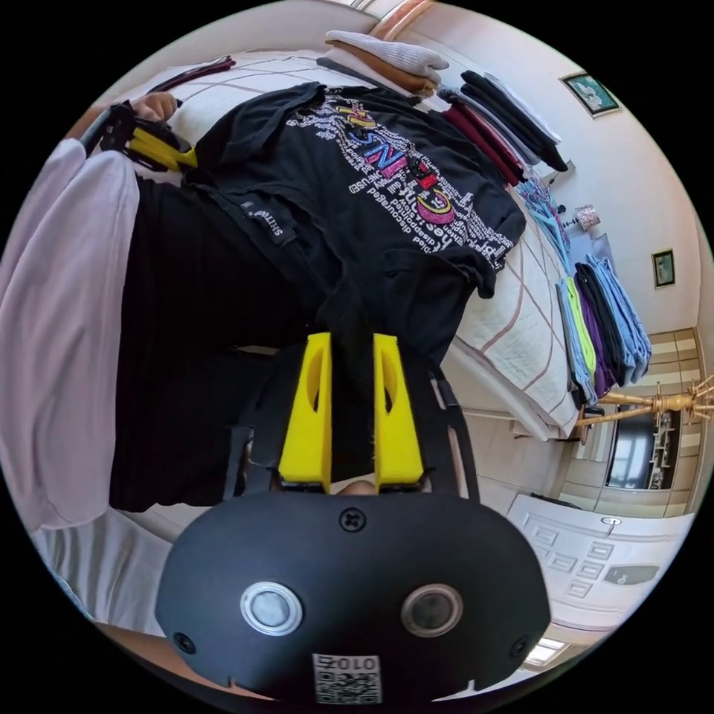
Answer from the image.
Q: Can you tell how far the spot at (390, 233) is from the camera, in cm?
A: Approx. 22.3 cm.
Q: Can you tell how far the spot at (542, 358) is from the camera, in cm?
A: Approx. 37.0 cm.
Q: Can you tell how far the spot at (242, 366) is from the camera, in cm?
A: Approx. 20.6 cm.
